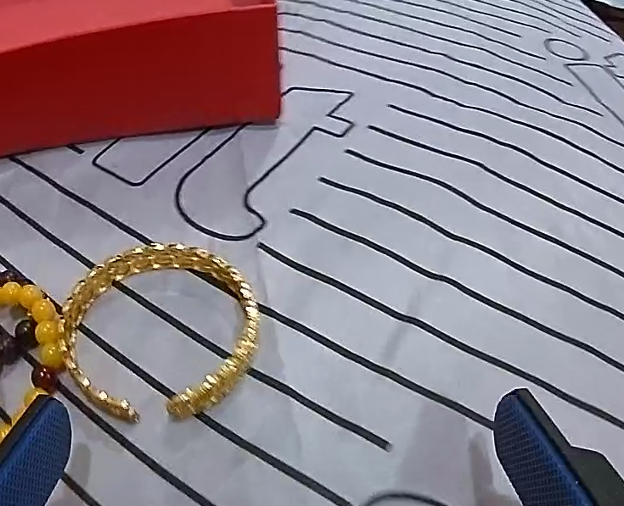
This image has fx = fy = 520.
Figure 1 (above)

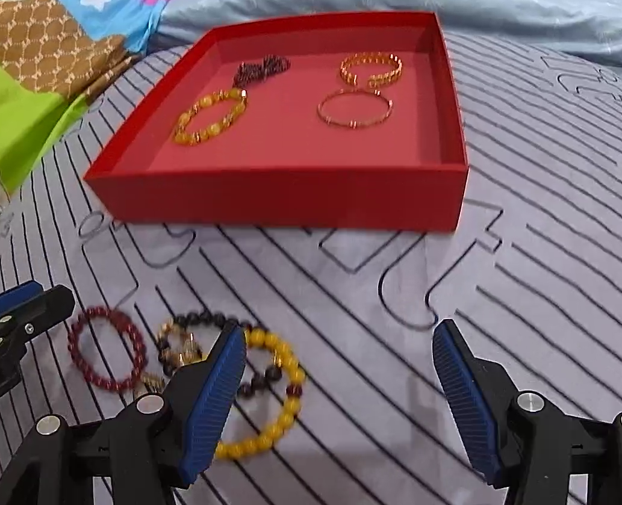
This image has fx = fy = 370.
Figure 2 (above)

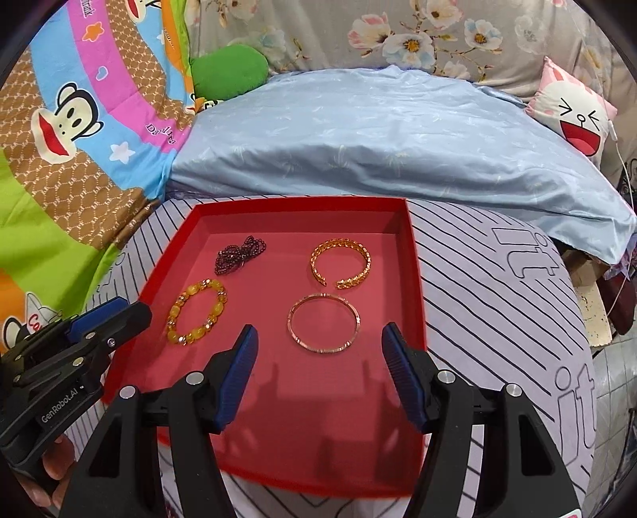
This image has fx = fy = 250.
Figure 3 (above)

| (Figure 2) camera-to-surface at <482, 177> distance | 21.9 cm. |
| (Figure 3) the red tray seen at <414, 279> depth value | 17.5 cm. |
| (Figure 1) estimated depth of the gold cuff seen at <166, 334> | 14.5 cm. |
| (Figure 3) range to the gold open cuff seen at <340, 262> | 23.9 cm. |
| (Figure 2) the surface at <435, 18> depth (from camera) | 27.6 cm. |
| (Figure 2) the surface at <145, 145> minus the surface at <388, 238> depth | 6.9 cm. |
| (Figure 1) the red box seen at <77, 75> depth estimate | 17.1 cm. |
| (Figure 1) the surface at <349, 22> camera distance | 26.7 cm. |
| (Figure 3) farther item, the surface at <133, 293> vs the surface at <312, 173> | The surface at <312, 173>. |
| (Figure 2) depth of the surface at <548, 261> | 17.7 cm. |
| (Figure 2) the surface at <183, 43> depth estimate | 51.5 cm. |
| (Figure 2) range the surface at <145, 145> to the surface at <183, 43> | 35.6 cm. |
